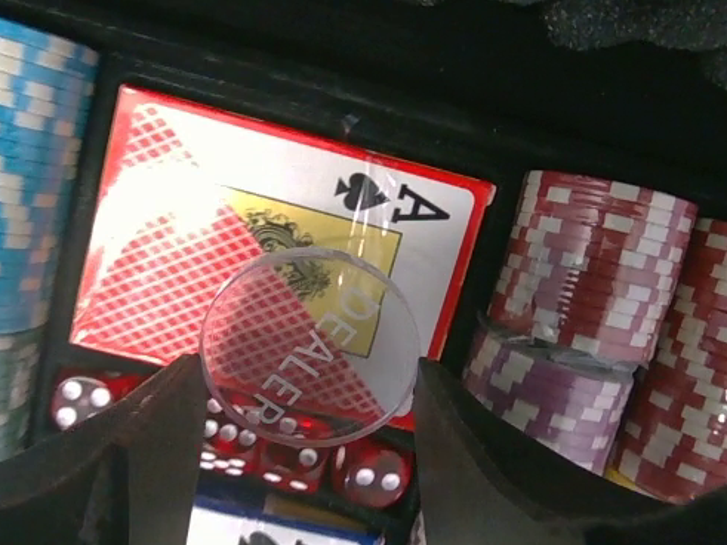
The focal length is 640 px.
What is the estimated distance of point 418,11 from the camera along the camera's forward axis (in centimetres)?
13.5

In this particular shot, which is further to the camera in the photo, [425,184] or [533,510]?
[425,184]

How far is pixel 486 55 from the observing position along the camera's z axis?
0.138 meters

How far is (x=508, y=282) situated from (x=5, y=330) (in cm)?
11.8

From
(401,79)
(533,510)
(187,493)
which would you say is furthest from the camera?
(401,79)

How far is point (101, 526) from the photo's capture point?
7.4cm

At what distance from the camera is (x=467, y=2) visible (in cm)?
13.4

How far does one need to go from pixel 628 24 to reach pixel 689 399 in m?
0.086

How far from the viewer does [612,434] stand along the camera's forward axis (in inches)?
6.07

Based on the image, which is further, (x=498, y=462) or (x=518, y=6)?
(x=518, y=6)

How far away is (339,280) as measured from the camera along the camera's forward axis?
0.157m

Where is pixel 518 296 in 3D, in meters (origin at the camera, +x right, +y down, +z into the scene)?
(0.036, 0.006, 0.151)

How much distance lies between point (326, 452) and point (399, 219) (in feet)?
0.209

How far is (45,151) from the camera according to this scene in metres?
0.139

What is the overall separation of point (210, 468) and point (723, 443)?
0.126 meters

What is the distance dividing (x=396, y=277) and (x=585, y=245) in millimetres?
44

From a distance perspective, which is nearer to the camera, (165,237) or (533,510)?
(533,510)

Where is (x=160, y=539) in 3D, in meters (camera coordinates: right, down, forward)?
(-0.032, 0.042, 0.098)

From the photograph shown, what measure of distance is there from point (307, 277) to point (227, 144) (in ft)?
0.121

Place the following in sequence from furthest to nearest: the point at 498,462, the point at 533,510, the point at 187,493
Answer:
the point at 187,493 > the point at 498,462 > the point at 533,510

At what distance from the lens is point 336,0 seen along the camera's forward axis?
13.4cm

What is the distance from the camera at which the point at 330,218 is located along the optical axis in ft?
0.508

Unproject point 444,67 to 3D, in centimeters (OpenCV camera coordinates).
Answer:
(1.7, -4.4, 13.9)
